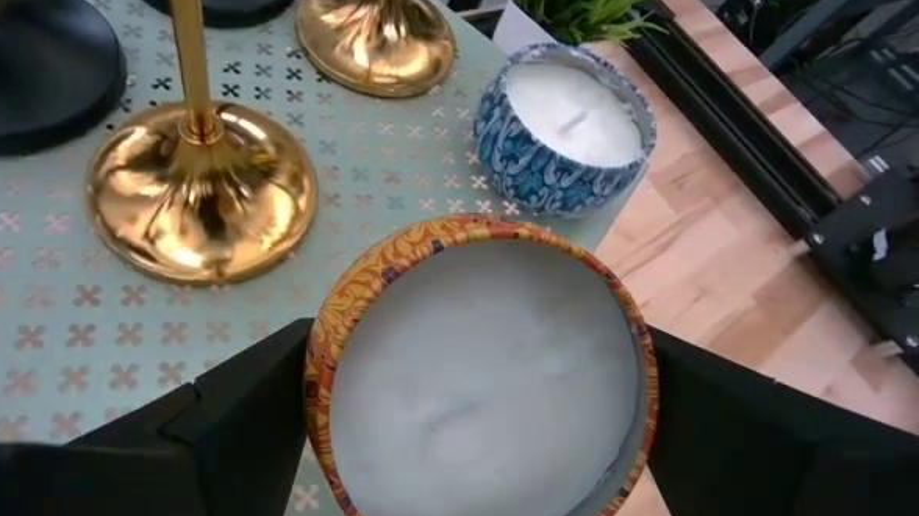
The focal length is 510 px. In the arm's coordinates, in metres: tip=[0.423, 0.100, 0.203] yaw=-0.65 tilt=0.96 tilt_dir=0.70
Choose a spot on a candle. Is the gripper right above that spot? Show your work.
Candle: at (577, 118)
Where the gripper would land: (468, 346)
Error right in the picture ≈ 0.051 m
Error up in the picture ≈ 0.099 m
Picture right, in the arm's axes = (cos(yaw), sin(yaw)) = (cos(-0.65), sin(-0.65)) = (0.796, -0.605)
Picture up, in the arm's axes = (-sin(yaw), cos(yaw)) = (0.605, 0.796)
Move = error right · picture right + error up · picture up = 0.051 · (0.796, -0.605) + 0.099 · (0.605, 0.796) = (0.100, 0.048) m
Goal = tip + move = (0.423, 0.100) + (0.100, 0.048) = (0.523, 0.148) m
Distance to move = √(0.100² + 0.048²) = 0.111 m
Lined up (within 0.02 m)? 0.111 ≥ 0.02, so no
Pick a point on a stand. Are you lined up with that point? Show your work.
Stand: at (24, 83)
Where the gripper would land: (468, 346)
Error right in the picture ≈ -0.126 m
Error up in the picture ≈ 0.083 m
Picture right, in the arm's axes = (cos(yaw), sin(yaw)) = (cos(-0.65), sin(-0.65)) = (0.796, -0.605)
Picture up, in the arm's axes = (-sin(yaw), cos(yaw)) = (0.605, 0.796)
Move = error right · picture right + error up · picture up = -0.126 · (0.796, -0.605) + 0.083 · (0.605, 0.796) = (-0.050, 0.142) m
Goal = tip + move = (0.423, 0.100) + (-0.050, 0.142) = (0.373, 0.242) m
Distance to move = √((-0.050)² + 0.142²) = 0.151 m
Lined up (within 0.02 m)? 0.151 ≥ 0.02, so no
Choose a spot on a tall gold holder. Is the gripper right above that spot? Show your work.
Tall gold holder: at (202, 193)
Where the gripper would land: (468, 346)
Error right in the picture ≈ -0.069 m
Error up in the picture ≈ 0.054 m
Picture right, in the arm's axes = (cos(yaw), sin(yaw)) = (cos(-0.65), sin(-0.65)) = (0.796, -0.605)
Picture up, in the arm's axes = (-sin(yaw), cos(yaw)) = (0.605, 0.796)
Move = error right · picture right + error up · picture up = -0.069 · (0.796, -0.605) + 0.054 · (0.605, 0.796) = (-0.022, 0.085) m
Goal = tip + move = (0.423, 0.100) + (-0.022, 0.085) = (0.401, 0.185) m
Distance to move = √((-0.022)² + 0.085²) = 0.088 m
Lined up (within 0.02 m)? 0.088 ≥ 0.02, so no
